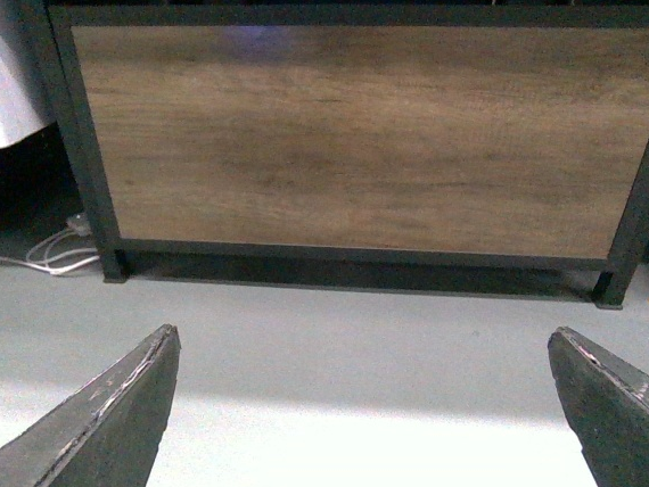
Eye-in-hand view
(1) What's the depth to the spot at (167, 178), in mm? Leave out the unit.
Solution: 821
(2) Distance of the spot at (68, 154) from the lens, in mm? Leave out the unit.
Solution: 813
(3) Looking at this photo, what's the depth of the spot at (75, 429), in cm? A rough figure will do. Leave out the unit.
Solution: 7
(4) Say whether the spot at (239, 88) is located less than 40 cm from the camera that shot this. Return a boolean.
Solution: false
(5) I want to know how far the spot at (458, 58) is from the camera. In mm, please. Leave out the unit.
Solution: 676
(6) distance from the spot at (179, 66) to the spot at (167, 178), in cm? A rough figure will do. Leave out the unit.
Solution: 20
